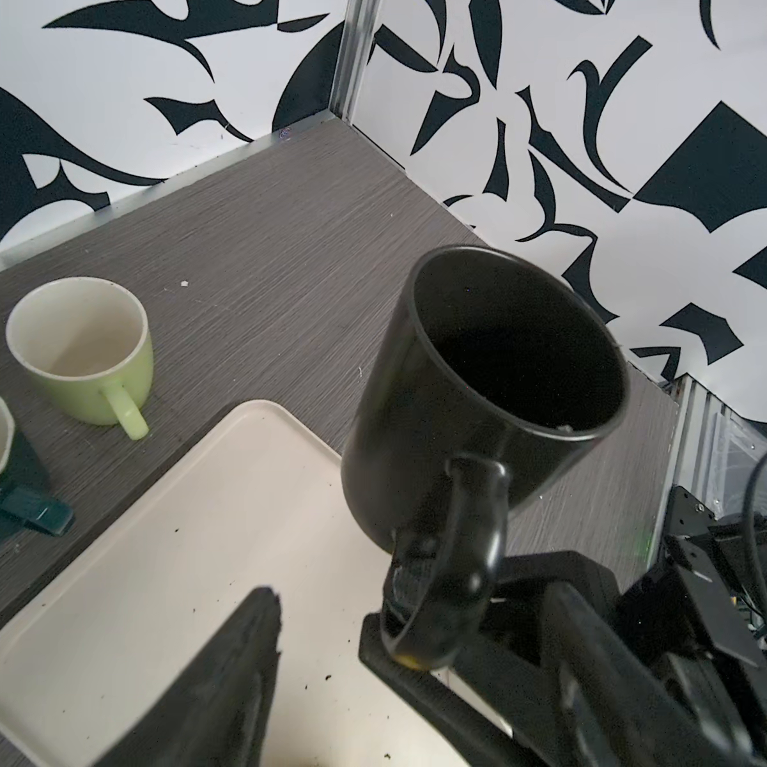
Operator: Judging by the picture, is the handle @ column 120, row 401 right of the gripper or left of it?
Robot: left
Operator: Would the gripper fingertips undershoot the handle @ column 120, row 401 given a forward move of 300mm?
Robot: no
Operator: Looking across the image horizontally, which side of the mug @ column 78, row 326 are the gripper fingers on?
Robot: right
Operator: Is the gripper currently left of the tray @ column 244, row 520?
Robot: no
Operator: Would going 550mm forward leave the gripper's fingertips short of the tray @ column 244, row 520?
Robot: no
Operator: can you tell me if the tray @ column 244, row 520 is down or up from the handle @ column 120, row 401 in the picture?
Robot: down
